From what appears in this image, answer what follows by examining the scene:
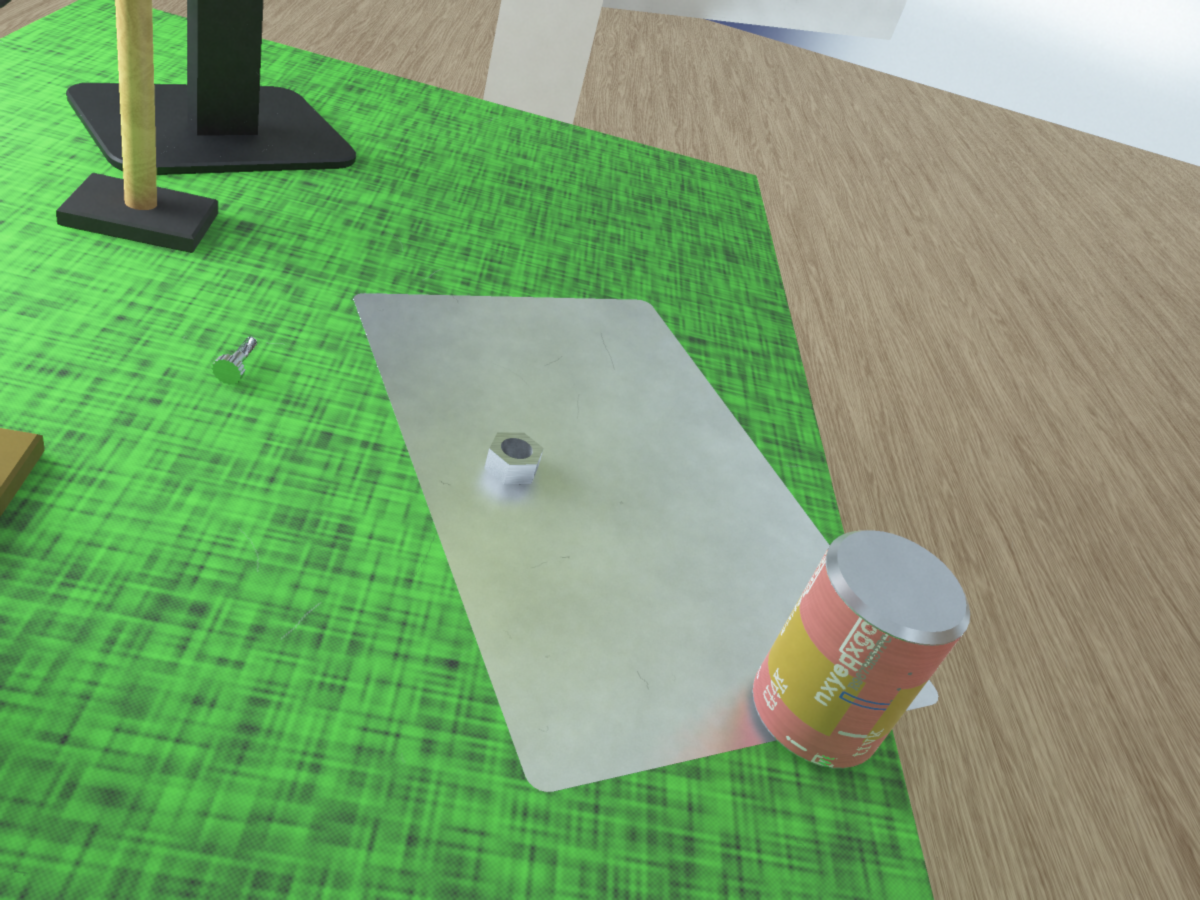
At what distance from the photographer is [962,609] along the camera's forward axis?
0.456 meters

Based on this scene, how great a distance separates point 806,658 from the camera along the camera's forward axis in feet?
1.550

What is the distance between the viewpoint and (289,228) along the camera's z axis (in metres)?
0.787

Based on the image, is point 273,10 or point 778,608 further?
point 273,10

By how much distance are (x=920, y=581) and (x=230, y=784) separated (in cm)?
33.1

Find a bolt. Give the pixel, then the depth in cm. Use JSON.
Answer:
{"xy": [233, 364], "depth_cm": 60.5}

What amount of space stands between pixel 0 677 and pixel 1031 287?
3.095 meters

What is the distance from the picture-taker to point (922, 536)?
1810mm

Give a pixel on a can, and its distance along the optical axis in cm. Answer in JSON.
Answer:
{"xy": [858, 647], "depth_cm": 44.7}

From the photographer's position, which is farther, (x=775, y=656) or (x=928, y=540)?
(x=928, y=540)

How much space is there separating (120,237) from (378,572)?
37.5 cm

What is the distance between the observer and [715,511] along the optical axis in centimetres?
64.4

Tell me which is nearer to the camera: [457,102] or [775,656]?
[775,656]

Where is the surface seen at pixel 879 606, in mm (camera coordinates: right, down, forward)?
(130, 73, 442)

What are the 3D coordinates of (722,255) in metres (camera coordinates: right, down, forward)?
(0.125, -0.198, 0.970)

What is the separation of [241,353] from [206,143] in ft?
1.068

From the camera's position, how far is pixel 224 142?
0.854m

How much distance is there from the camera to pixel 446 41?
3363mm

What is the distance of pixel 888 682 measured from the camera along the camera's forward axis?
0.453 meters
